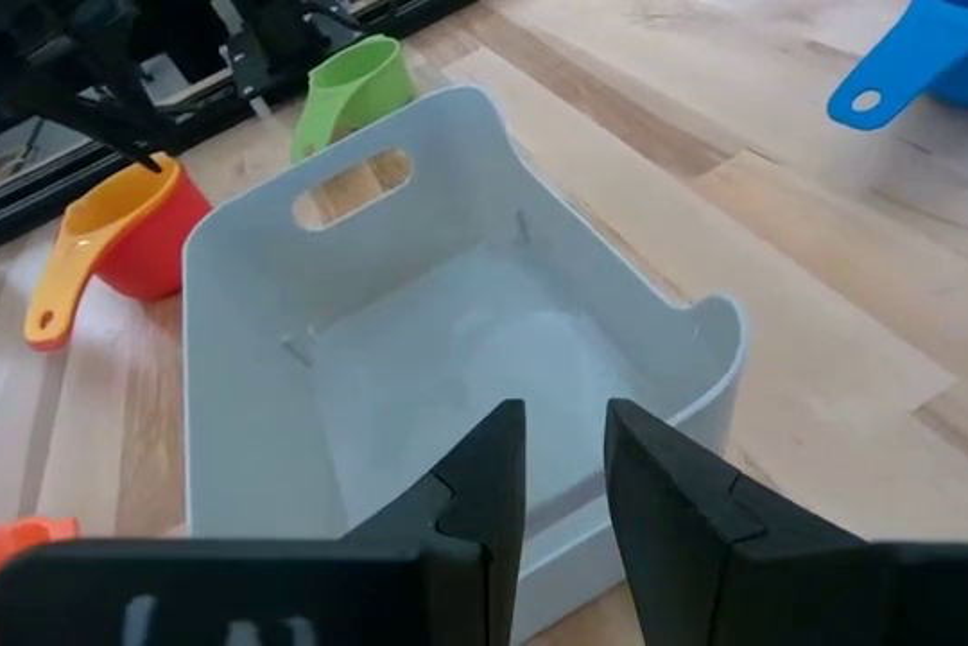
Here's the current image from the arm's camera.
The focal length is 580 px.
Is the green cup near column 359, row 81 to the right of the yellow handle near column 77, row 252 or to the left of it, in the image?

right

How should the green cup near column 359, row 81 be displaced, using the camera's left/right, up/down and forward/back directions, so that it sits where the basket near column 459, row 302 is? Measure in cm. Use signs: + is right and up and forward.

[8.3, -16.1, -12.4]

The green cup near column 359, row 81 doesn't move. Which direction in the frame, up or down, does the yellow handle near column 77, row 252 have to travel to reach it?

up

